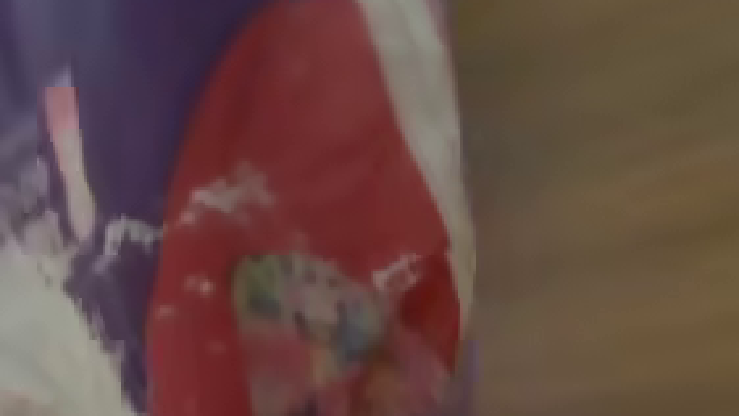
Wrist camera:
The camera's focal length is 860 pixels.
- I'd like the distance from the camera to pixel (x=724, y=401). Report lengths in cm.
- 23.4 cm.
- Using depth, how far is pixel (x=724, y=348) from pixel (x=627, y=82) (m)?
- 0.083 m.
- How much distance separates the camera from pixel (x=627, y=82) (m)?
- 0.268 m.
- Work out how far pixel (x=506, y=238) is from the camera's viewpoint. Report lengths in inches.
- 10.9 in.
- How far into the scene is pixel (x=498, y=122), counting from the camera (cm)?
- 28.9 cm.
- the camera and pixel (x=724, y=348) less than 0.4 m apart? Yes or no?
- Yes.
